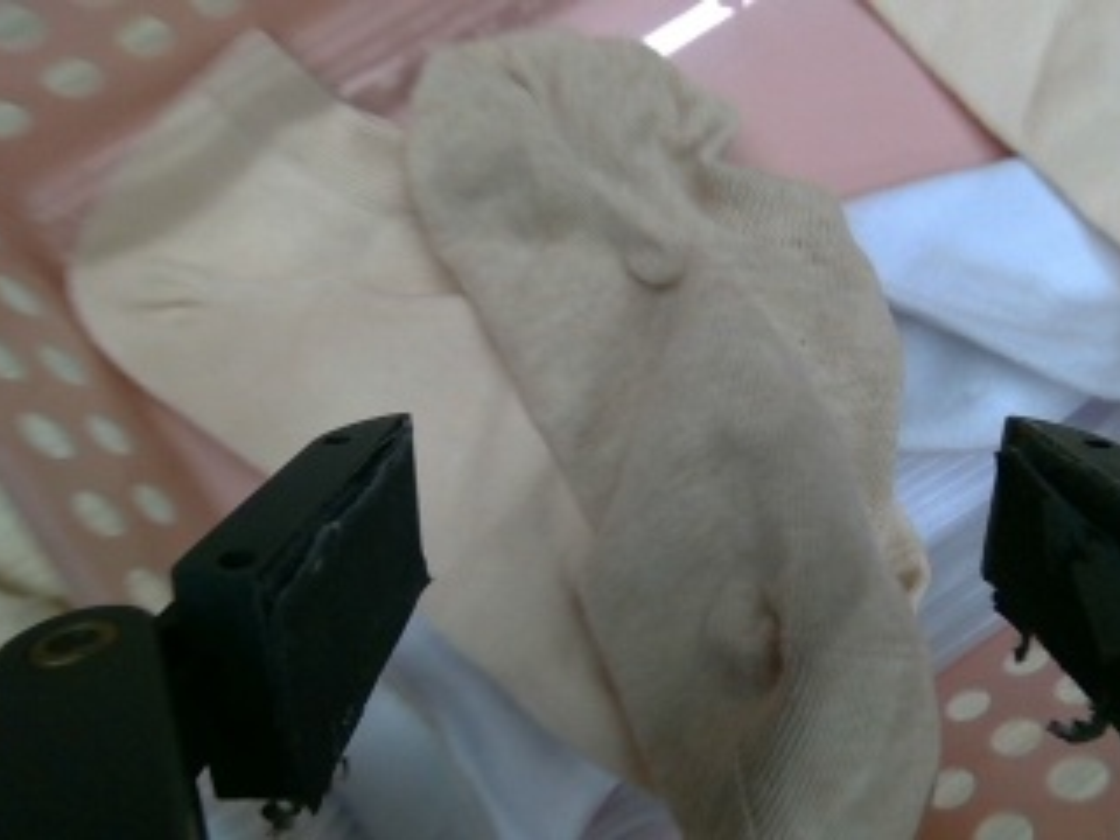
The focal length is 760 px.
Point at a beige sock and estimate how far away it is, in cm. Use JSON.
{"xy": [663, 271], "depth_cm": 14.7}
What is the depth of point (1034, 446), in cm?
8.9
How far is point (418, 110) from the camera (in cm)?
14.9
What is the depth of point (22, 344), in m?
0.130
